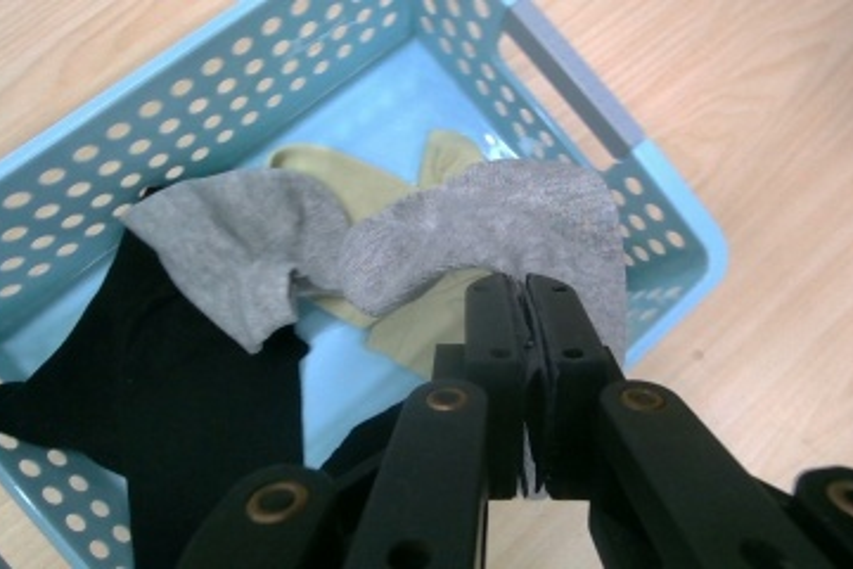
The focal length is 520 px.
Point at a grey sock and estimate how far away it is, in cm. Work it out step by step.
Pixel: (245, 228)
Endpoints: (182, 292), (316, 182)
Apparent size = √((316 - 182)² + (292 - 182)²) = 173 px
True size ≈ 8.2 cm
Distance = focal length · true size / apparent size = 520 · 8.2 / 173 = 24.6 cm
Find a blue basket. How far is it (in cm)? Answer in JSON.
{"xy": [354, 74], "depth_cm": 28.8}
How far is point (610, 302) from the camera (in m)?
0.13
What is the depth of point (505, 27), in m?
0.23
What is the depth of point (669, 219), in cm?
22.4
